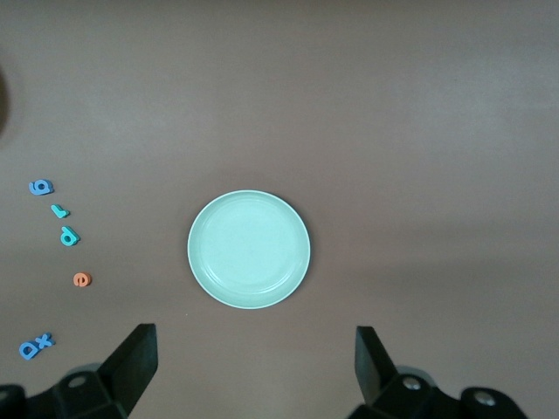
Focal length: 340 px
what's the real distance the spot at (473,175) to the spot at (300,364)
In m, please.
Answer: Approximately 0.435m.
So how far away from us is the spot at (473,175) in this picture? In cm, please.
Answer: I'd estimate 54.0cm.
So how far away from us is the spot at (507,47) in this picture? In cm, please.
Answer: The camera is 51.0cm from the spot at (507,47).
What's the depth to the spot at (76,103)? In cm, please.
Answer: Maybe 54.2cm.
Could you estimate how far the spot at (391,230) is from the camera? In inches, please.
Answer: It's about 21.9in away.
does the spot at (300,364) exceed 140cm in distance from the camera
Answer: no
